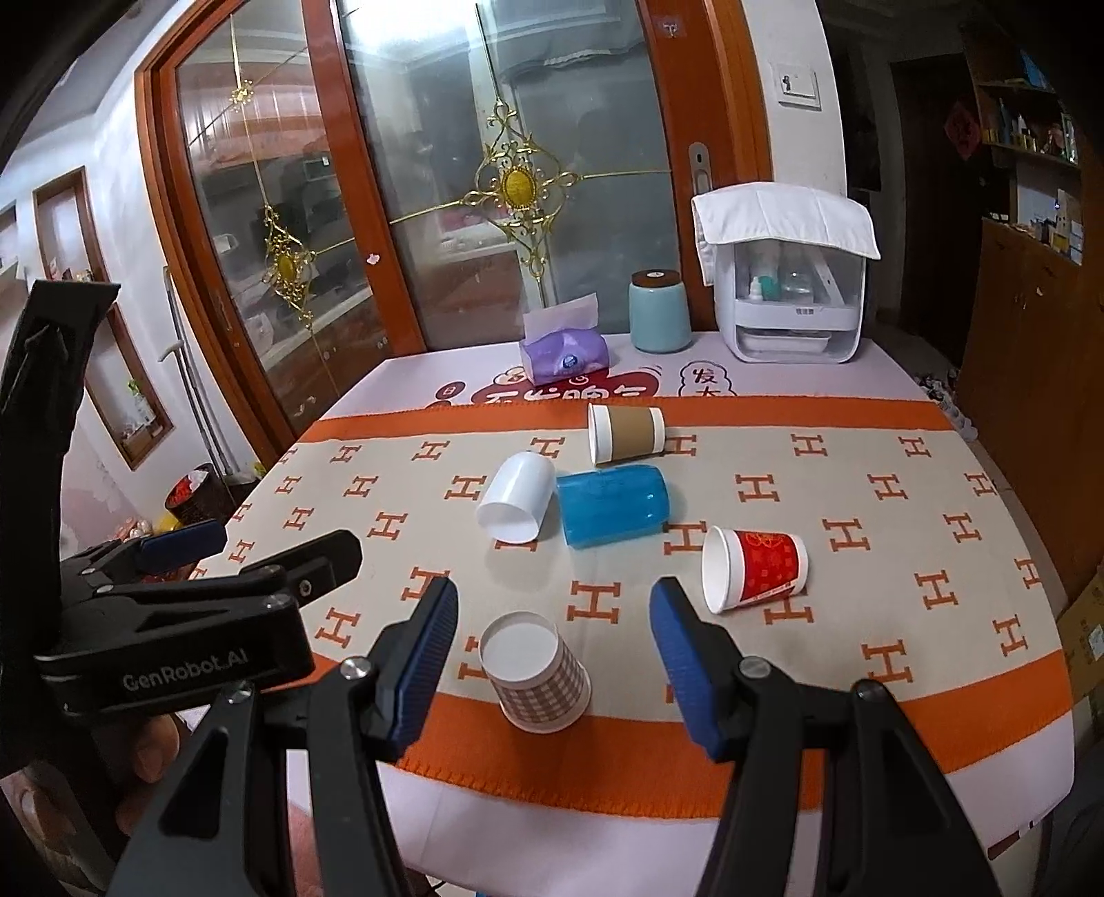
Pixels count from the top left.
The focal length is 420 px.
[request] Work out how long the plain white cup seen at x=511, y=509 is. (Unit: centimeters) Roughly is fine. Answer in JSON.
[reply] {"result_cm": 10}
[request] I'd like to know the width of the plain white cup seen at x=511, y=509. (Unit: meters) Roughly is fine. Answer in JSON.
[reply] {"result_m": 0.06}
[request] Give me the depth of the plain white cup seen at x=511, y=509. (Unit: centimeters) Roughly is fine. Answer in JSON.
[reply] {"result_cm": 40}
